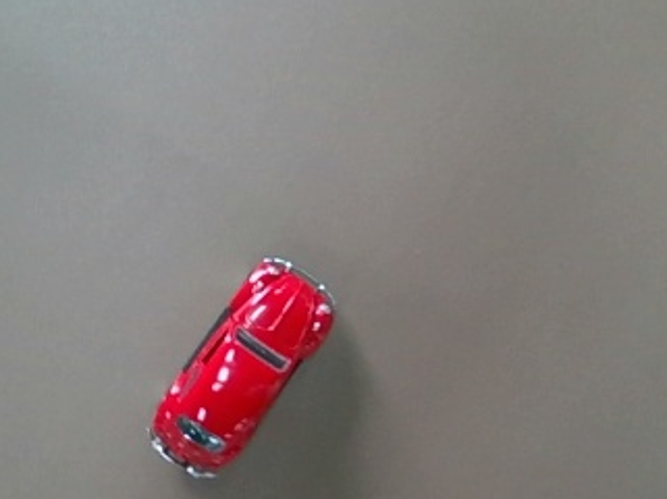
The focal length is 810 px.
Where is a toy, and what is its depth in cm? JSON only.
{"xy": [242, 362], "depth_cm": 36.6}
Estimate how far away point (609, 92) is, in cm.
40.3
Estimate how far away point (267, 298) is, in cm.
36.9
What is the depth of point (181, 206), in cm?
39.5
